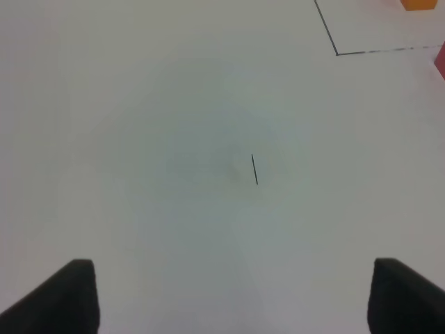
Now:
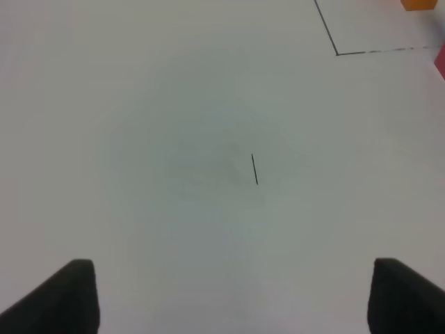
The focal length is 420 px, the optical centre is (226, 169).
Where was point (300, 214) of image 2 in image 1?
[300, 214]
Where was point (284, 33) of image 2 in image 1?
[283, 32]
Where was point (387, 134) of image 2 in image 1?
[387, 134]
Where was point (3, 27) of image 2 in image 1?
[3, 27]
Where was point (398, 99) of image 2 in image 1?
[398, 99]
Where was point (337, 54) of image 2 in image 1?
[337, 54]
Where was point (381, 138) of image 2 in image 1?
[381, 138]
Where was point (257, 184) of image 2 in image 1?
[257, 183]
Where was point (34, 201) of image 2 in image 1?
[33, 201]
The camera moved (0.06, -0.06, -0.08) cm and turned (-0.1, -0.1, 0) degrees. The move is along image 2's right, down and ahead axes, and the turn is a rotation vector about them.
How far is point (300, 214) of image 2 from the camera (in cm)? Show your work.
In image 1: (300, 214)
Lens distortion: small
Corrected for the turn = (300, 214) rotated by (0.1, 0.1, 0) degrees = (301, 213)
Disparity in x = 301 - 300 = 1 px, too small to triangulate
Estimated depth ~ 39.2 cm
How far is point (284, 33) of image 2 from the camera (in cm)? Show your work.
In image 1: (283, 32)
Lens distortion: small
Corrected for the turn = (283, 32) rotated by (0.1, 0.1, 0) degrees = (284, 31)
Disparity in y = 31 - 33 = -2 px, too small to triangulate
Estimated depth ~ 55.0 cm
